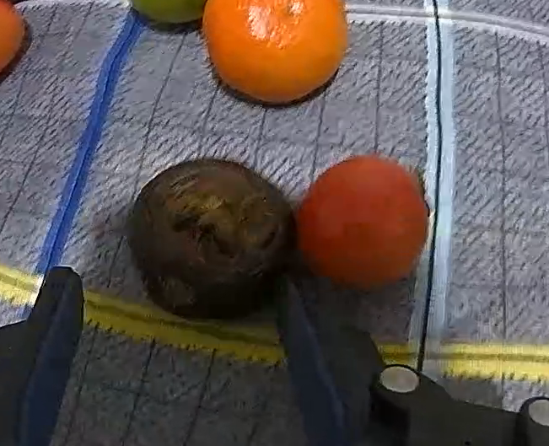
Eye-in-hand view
### Let me know the depth of the red tomato located at (363, 221). Round it.
11 cm

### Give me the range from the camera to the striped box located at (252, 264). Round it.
I don't see any striped box in this image.

### Give the depth of the spot at (424, 180) relative to the camera. Round it.
14 cm

### Could you estimate how far the spot at (451, 196) is from the camera? Round it.
14 cm

